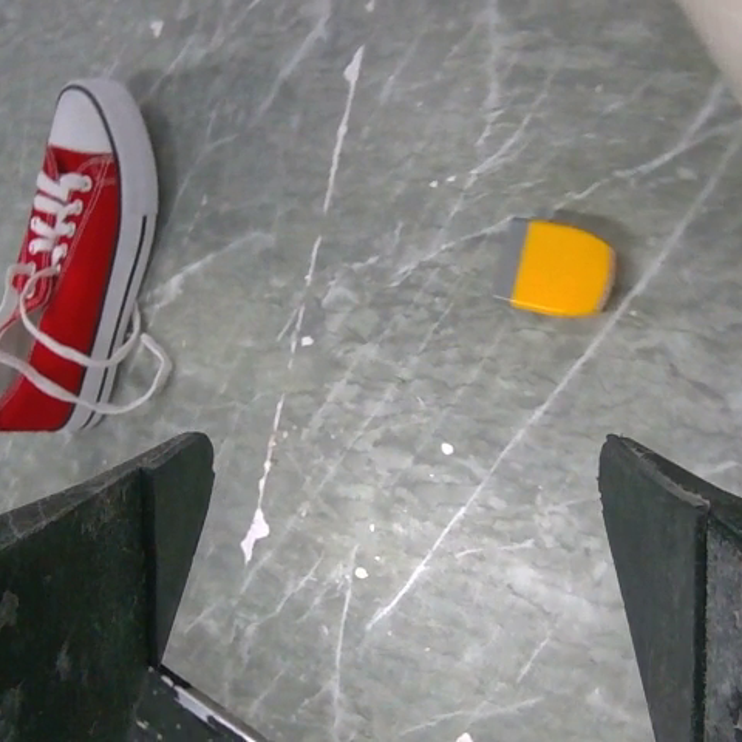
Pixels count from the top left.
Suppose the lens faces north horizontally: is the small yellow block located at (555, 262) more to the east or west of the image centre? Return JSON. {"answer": "east"}
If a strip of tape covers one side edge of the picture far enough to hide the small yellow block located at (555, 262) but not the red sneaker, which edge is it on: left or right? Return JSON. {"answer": "right"}
